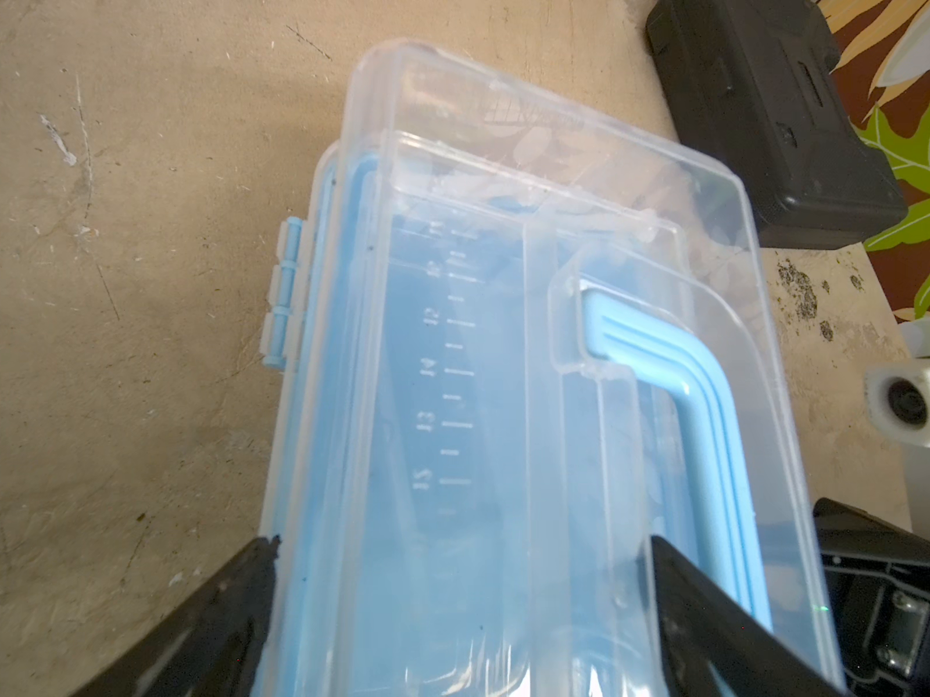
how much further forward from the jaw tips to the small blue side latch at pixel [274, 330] approx. 5.1 centimeters
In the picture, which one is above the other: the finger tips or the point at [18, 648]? the finger tips
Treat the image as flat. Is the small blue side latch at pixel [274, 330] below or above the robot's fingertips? above
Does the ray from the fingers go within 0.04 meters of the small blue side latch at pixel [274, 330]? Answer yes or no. no
